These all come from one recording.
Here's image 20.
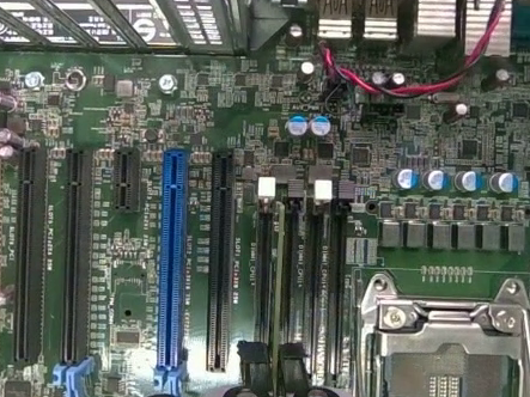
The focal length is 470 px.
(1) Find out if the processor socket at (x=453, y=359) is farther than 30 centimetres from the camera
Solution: no
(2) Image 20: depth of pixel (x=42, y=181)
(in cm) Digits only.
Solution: 20
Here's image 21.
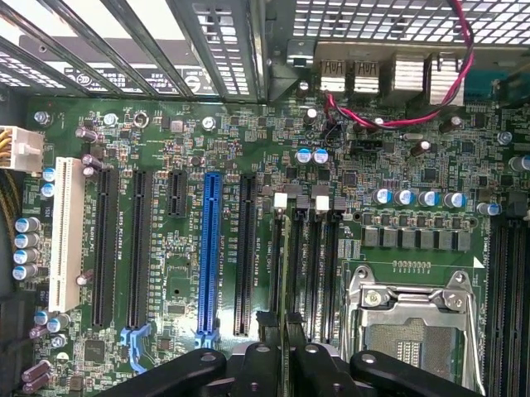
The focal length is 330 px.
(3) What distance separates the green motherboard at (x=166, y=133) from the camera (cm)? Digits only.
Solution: 19
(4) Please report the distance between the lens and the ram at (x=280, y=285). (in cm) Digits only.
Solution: 18
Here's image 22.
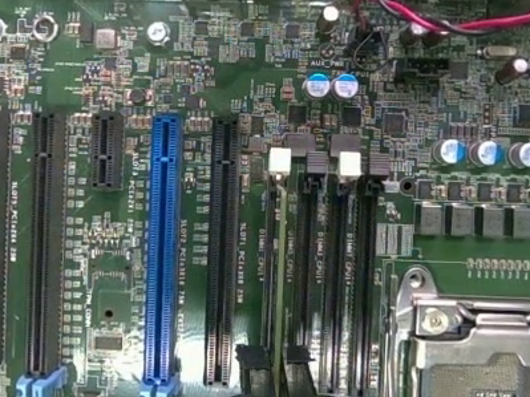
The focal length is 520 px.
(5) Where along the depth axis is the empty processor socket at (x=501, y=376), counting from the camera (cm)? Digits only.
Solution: 18
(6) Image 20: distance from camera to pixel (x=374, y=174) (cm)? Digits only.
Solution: 20
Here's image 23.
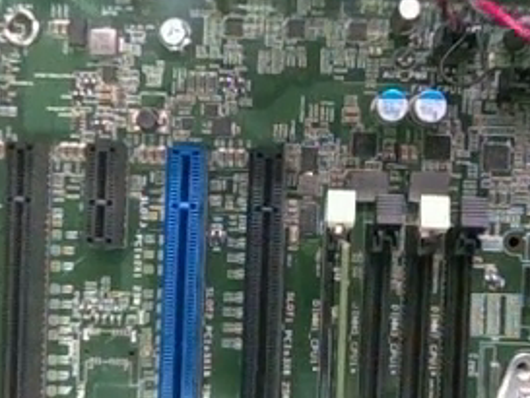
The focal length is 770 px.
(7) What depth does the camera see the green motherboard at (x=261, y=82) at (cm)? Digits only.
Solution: 20
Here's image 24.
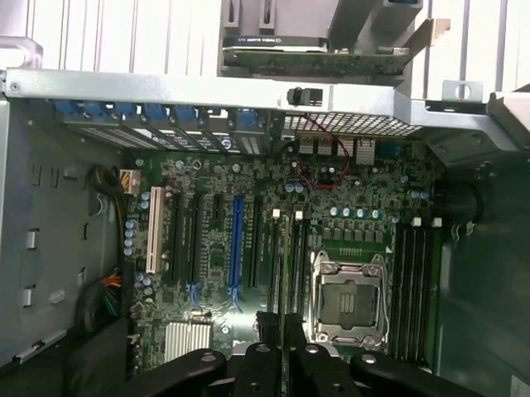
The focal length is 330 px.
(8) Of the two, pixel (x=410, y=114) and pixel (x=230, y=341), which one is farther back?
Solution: pixel (x=230, y=341)
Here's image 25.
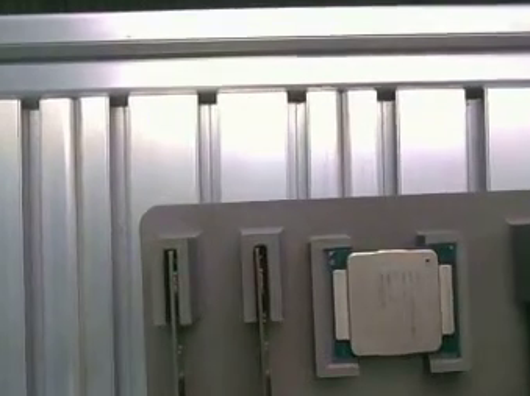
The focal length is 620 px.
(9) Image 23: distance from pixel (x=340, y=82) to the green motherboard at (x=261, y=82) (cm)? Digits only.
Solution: 2
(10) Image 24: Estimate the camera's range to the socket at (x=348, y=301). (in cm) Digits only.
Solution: 33
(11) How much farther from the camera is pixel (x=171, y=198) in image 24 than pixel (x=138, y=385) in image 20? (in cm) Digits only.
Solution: 13
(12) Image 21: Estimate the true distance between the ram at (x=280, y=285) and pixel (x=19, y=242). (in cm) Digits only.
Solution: 15
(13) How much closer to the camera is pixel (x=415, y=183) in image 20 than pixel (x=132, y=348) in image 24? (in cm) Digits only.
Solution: 13
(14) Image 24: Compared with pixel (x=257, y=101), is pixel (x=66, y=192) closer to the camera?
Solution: no
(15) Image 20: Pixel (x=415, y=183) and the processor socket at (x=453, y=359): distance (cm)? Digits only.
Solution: 8
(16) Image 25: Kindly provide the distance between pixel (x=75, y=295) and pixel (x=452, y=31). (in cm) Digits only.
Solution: 21
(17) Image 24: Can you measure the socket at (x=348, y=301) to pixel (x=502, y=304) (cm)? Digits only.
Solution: 13
